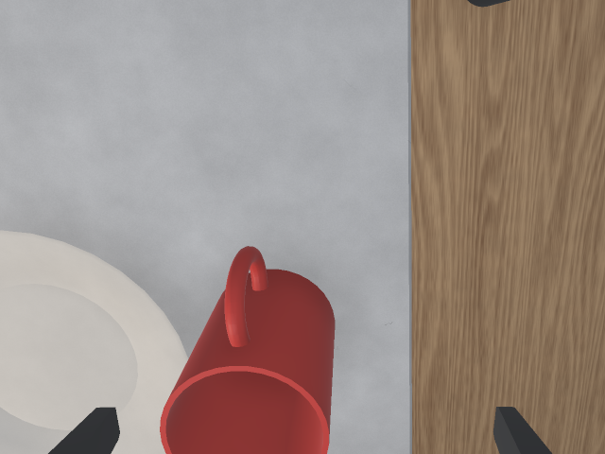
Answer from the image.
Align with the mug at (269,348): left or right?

Left

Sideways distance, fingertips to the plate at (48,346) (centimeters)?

20.2 centimeters to the left

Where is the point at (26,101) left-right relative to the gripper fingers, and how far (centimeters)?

18.2 centimeters to the left

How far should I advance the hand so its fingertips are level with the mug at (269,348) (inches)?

4.5 inches

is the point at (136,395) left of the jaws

Yes

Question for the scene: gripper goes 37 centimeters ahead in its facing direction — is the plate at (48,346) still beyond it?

No

